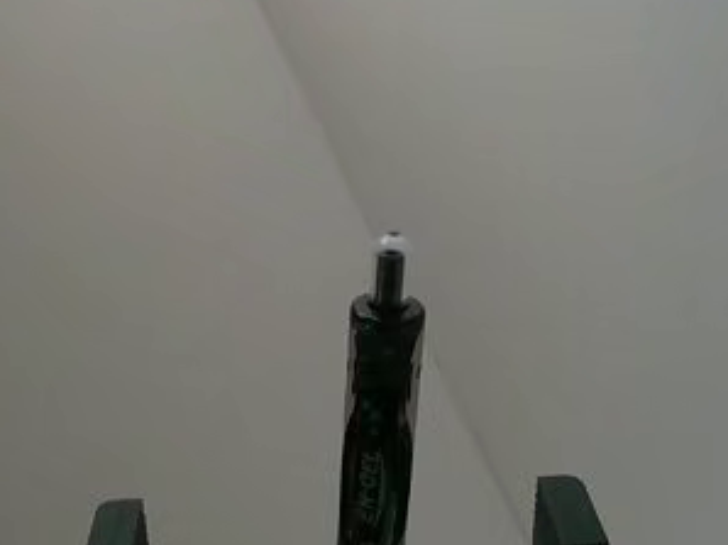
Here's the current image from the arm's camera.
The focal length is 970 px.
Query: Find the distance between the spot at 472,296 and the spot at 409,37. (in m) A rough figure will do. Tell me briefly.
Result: It's about 0.21 metres.
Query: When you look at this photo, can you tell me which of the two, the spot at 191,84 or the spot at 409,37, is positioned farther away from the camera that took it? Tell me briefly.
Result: That's the spot at 191,84.
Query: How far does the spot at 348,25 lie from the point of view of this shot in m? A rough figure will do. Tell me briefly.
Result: About 0.71 metres from the camera.
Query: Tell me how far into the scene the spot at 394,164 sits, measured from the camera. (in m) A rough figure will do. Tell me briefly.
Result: I'd estimate 0.76 metres.
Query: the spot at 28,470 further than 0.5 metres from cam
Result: yes
